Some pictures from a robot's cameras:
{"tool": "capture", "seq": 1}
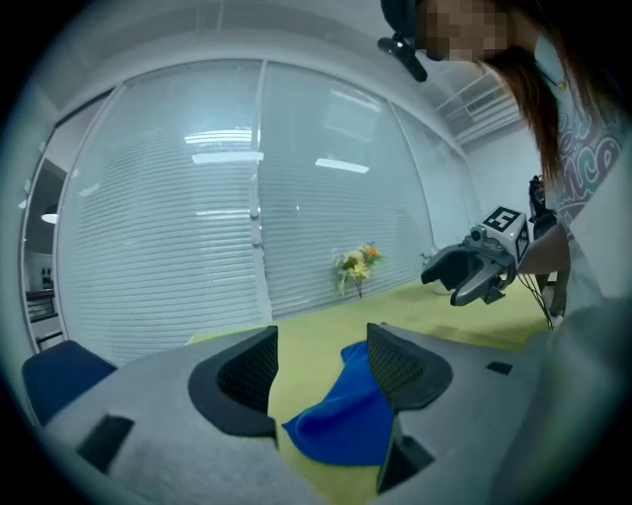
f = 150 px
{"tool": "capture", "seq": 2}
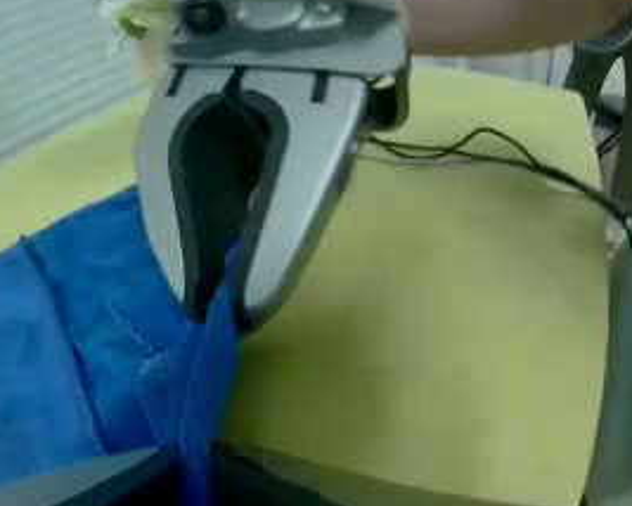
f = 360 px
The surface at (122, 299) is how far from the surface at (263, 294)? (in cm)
8 centimetres
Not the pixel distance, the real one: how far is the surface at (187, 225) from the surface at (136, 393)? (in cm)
7 centimetres
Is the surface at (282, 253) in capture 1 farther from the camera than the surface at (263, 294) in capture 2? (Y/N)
Y
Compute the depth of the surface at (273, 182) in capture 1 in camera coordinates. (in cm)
51 centimetres
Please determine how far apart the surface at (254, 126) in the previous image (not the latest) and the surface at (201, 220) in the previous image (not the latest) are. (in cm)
45 centimetres
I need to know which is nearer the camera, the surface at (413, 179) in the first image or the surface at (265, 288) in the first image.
The surface at (265, 288) in the first image
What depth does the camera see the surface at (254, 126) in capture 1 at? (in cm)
49 centimetres
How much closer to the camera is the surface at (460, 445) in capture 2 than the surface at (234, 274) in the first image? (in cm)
31 centimetres
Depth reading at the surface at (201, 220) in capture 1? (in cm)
41 centimetres
